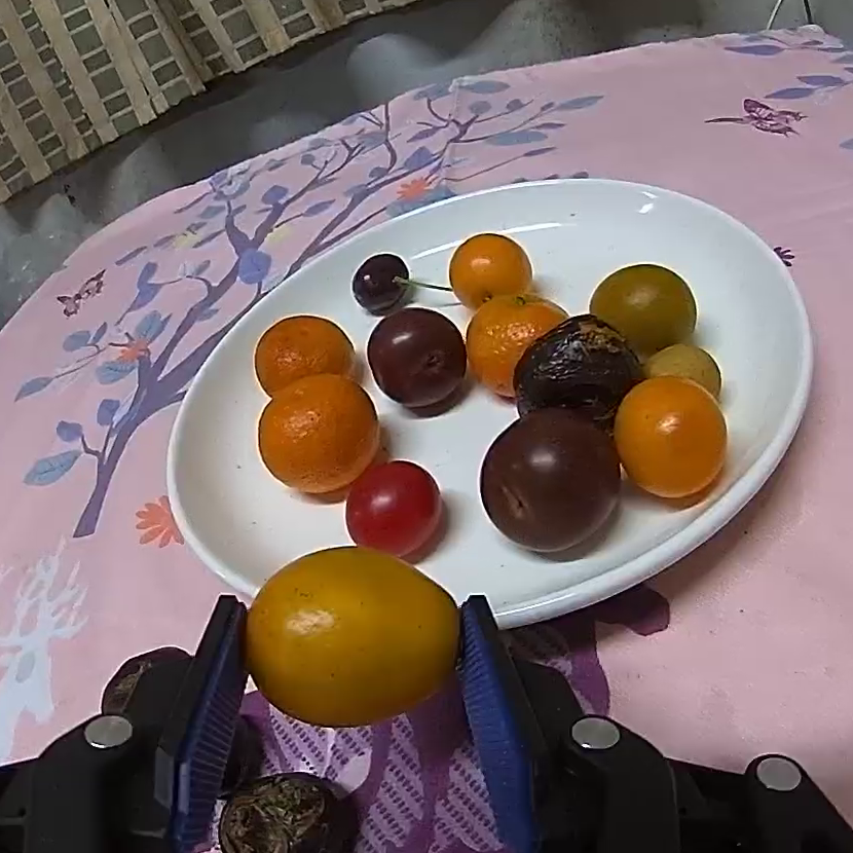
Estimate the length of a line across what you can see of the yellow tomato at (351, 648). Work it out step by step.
Real size ≈ 3.3 cm
Edge pixels: (351, 547), (351, 726)
Apparent size = 726 - 547 = 179 px
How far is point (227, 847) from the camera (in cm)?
14.3
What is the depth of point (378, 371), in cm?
24.1
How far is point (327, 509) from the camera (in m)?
0.234
